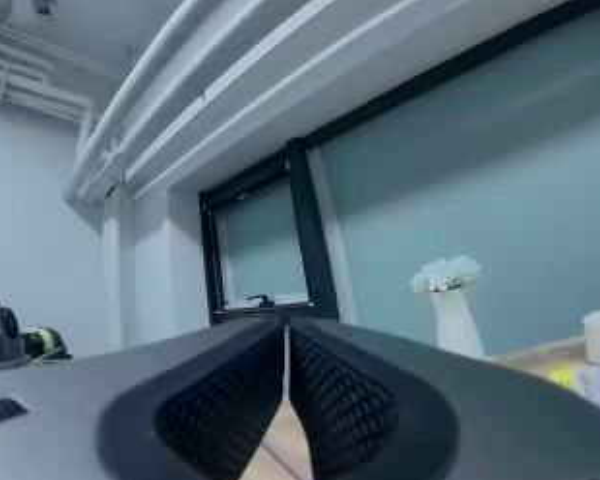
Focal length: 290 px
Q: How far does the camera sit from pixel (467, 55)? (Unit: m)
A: Approx. 0.94 m.
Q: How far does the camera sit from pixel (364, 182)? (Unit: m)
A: Approx. 1.32 m.
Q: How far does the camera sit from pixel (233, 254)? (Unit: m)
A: Approx. 1.90 m.
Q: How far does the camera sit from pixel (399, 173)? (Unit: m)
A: Approx. 1.20 m.
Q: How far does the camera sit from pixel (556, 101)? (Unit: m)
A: Approx. 0.79 m.
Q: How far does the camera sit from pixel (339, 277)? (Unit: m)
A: Approx. 1.39 m.
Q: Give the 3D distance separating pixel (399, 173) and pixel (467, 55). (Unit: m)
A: Approx. 0.58 m.
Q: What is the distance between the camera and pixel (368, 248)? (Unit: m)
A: Approx. 1.31 m.
